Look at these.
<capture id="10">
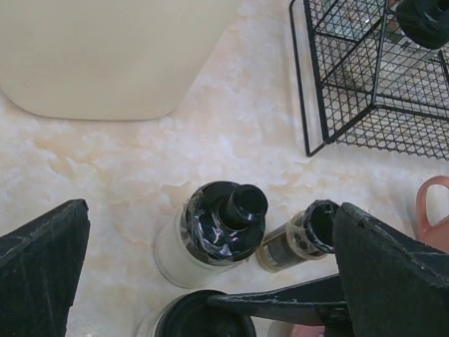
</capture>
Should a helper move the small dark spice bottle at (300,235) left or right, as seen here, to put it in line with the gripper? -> left
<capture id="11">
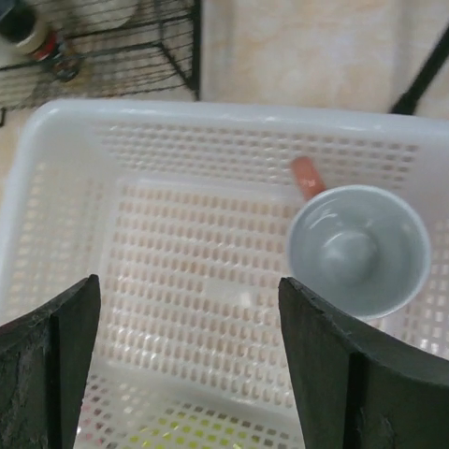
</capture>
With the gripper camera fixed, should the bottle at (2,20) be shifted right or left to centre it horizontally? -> right
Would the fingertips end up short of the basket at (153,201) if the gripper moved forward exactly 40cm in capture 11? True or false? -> false
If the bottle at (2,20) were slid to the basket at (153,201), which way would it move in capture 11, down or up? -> down
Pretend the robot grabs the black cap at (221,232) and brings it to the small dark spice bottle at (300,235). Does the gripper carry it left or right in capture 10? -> right
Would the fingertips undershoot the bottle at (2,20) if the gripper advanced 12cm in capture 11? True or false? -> true
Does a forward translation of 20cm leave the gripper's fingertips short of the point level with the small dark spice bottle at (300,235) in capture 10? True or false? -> false
